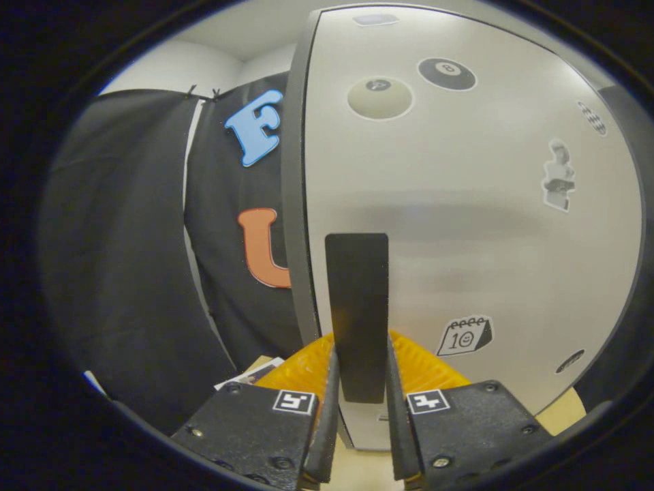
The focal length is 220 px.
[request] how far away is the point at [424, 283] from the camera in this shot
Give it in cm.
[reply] The camera is 14.8cm from the point at [424, 283].
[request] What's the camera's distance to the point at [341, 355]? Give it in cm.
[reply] 11.3cm or so.
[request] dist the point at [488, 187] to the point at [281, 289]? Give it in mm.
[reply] The distance is about 673mm.
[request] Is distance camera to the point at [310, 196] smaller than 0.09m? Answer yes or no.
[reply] no
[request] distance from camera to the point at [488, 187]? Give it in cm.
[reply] Depth: 12.2cm.
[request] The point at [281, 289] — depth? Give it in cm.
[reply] The point at [281, 289] sits about 70.2cm away.
